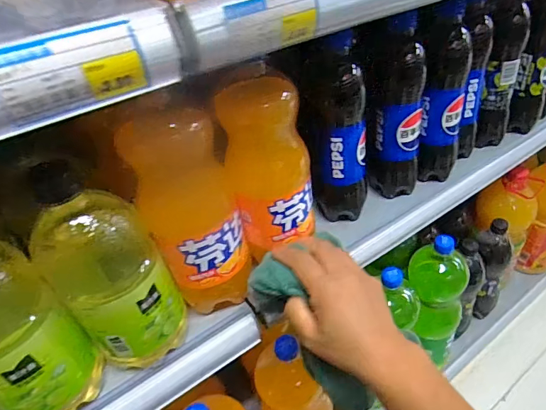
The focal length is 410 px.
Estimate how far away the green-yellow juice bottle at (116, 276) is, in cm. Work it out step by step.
Edges: (33, 166), (169, 352)
Actual span ≈ 19.1 cm
Span in the image = √((169 − 33)² + (352 − 166)²) = 230 px
Distance from the camera = focal length × actual span / span in the image = 410 × 19.1 / 230 = 34.0 cm
